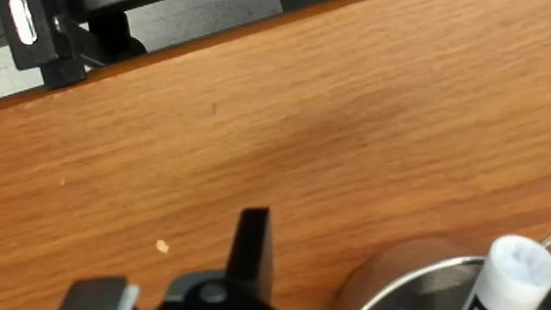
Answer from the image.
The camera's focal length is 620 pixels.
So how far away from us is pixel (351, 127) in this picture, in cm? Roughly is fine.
Approximately 24 cm.

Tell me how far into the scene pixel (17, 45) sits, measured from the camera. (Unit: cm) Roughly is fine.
Maybe 23 cm.

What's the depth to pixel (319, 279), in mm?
244 mm or so.

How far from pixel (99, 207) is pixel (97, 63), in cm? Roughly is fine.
I'd say 7 cm.

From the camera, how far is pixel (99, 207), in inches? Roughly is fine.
Roughly 10 in.

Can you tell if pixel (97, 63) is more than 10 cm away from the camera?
Yes.

